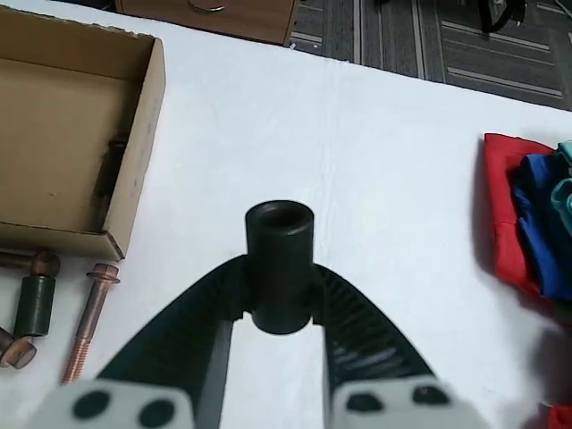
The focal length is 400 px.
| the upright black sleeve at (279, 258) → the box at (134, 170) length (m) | 0.181 |
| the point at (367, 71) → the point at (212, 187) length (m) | 0.193 |
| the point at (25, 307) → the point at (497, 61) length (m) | 1.736 |
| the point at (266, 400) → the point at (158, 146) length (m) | 0.200 |
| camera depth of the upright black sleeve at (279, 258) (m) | 0.117 |
